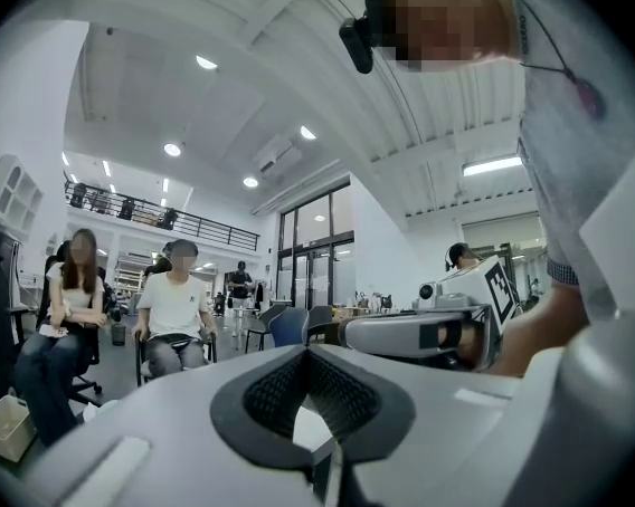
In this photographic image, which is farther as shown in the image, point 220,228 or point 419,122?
point 220,228

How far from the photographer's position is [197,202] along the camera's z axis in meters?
5.179

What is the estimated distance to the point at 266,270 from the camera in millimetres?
6121

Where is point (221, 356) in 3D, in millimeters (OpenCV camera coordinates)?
(-1355, 1471, 1945)

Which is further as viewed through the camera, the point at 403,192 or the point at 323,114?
the point at 403,192

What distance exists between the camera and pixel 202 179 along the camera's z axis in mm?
5059

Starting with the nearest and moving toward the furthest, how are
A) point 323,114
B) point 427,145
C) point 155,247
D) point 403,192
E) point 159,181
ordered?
point 323,114, point 427,145, point 403,192, point 155,247, point 159,181

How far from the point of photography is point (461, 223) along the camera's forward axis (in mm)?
2805

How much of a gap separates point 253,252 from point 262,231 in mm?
1023

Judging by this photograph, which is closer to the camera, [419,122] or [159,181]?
[419,122]

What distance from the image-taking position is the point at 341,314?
357.1 cm

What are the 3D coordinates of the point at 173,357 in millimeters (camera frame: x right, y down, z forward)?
(-699, 506, 573)

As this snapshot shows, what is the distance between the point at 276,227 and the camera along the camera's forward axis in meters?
6.434

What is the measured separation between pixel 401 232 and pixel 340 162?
2.636 meters

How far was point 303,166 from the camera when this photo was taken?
17.480ft

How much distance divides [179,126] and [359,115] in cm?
529.5

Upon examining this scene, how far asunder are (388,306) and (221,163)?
6522mm

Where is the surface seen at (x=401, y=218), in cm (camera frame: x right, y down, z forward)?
(161.5, -68.5, 305.2)

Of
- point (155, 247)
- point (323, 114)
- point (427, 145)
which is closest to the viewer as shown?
point (323, 114)

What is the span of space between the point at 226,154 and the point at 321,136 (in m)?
4.992

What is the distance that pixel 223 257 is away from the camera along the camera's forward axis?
571.4 cm

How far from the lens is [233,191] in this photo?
5980mm

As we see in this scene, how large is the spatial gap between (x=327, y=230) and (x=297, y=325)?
416.1 centimetres
